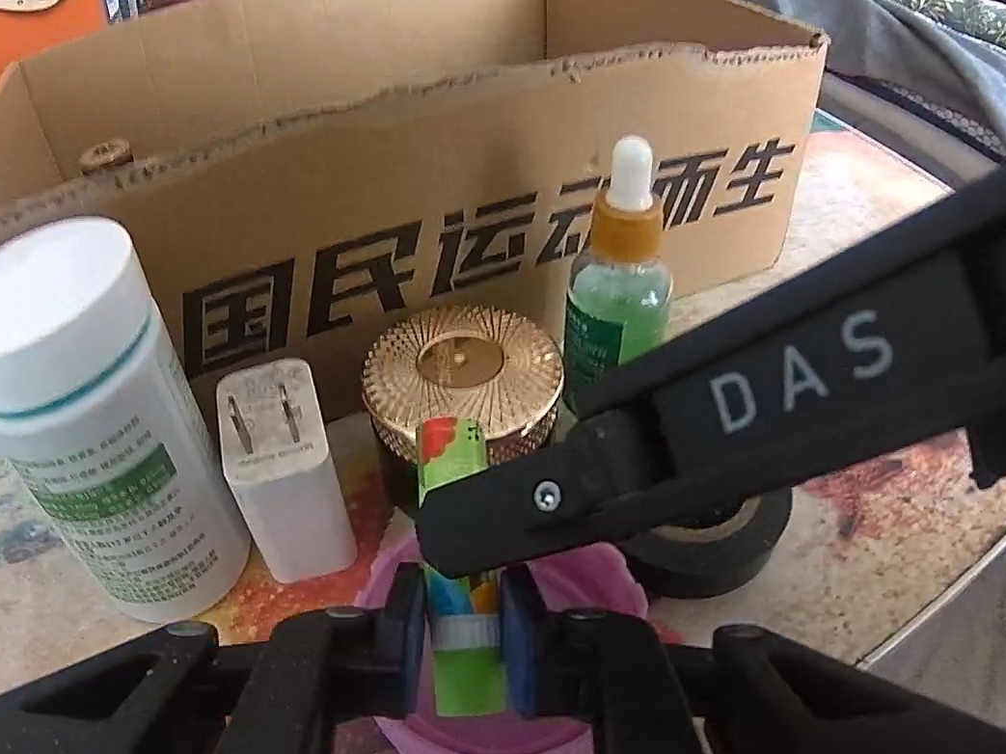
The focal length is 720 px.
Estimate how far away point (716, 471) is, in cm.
7.3
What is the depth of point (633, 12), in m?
0.324
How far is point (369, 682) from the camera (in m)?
0.097
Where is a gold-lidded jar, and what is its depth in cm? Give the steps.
Position in the image: (462, 371)
Opposite edges: (373, 424), (557, 347)
Span in the image = √((557 - 373)² + (424 - 347)²) = 199 px
Physical span ≈ 5.8 cm
Depth = focal length · physical span / span in the image = 720 · 5.8 / 199 = 21.0 cm
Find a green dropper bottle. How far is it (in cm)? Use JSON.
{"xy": [619, 284], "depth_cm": 20.4}
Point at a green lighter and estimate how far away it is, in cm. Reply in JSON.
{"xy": [462, 656], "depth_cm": 12.9}
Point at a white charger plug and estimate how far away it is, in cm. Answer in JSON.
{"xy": [282, 468], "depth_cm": 17.7}
